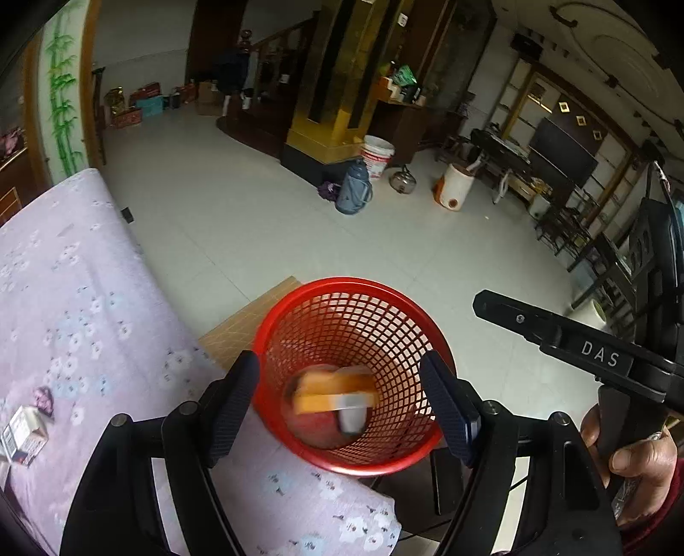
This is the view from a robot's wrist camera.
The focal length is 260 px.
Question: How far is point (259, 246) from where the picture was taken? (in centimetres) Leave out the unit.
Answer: 138.6

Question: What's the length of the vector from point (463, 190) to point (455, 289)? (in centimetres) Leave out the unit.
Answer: 114.0

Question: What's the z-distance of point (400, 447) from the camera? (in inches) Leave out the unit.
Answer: 8.7

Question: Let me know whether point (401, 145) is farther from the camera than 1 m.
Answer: yes

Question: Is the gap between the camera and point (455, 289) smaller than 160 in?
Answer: yes

